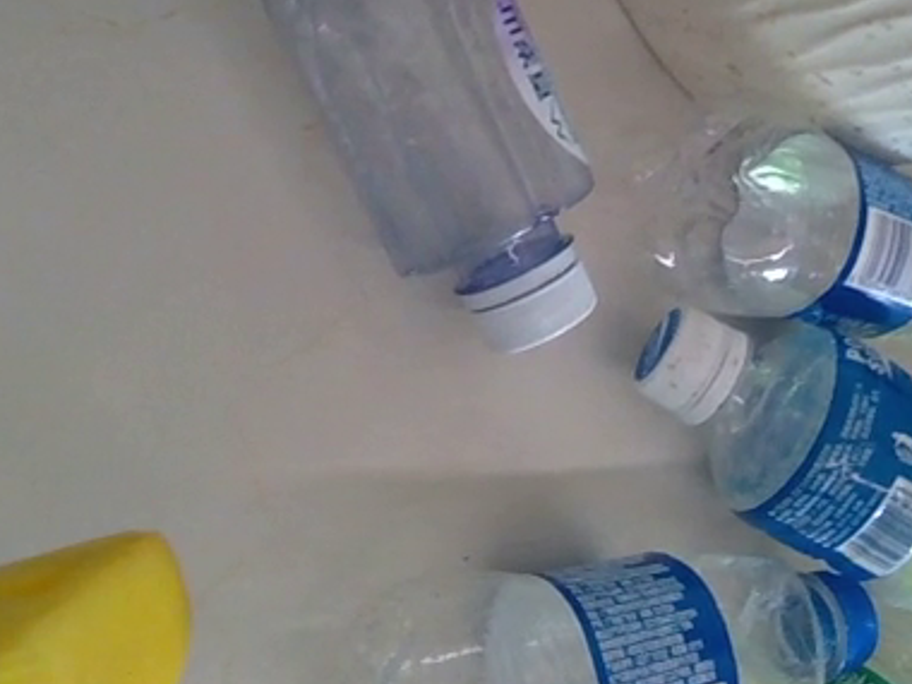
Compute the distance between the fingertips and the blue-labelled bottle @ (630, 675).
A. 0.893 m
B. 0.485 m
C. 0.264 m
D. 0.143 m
D
